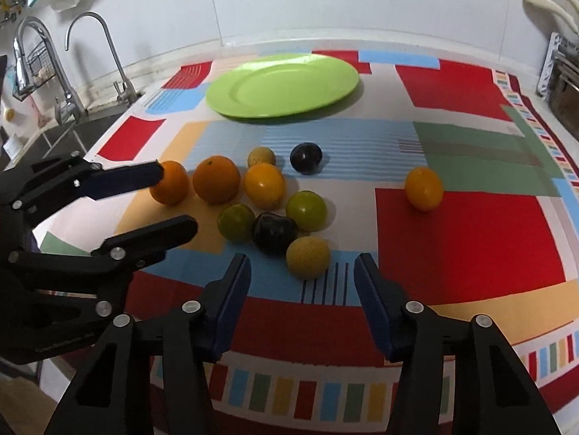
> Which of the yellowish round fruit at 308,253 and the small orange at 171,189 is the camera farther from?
the small orange
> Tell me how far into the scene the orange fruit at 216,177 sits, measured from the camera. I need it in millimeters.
186 mm
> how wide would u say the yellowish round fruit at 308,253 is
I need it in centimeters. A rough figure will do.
3 cm
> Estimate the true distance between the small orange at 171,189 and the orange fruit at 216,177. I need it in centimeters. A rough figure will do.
5 cm
